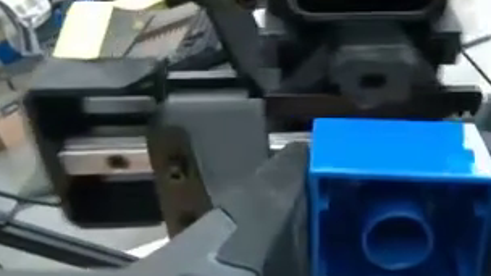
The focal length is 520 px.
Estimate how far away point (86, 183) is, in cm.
15.2
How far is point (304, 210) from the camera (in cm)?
8.7
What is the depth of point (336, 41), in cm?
14.7
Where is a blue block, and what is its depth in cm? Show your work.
Location: (404, 175)
Opposite edges: (310, 241), (488, 241)
Span in pixels = 488 - 310 = 178 px
Physical span ≈ 3.0 cm
Distance from the camera = focal length × physical span / span in pixels = 520 × 3.0 / 178 = 8.8 cm
